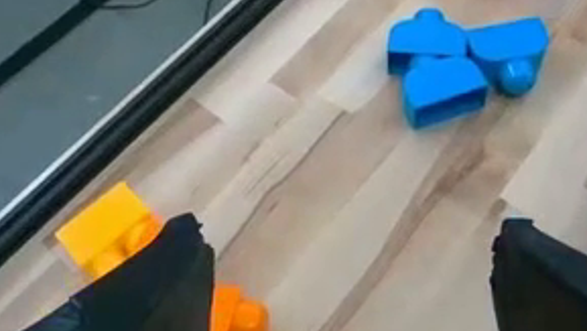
camera-to-point (230, 96) distance - 579 millimetres.
camera-to-point (559, 208) distance - 486 millimetres.
camera-to-point (429, 159) distance - 521 millimetres.
camera-to-point (504, 287) distance - 102 millimetres.
camera-to-point (403, 74) distance - 563 millimetres.
camera-to-point (545, 187) distance - 496 millimetres.
depth reading for point (17, 157) - 1642 millimetres.
straight-line distance point (429, 159) to point (17, 157) - 1376 millimetres.
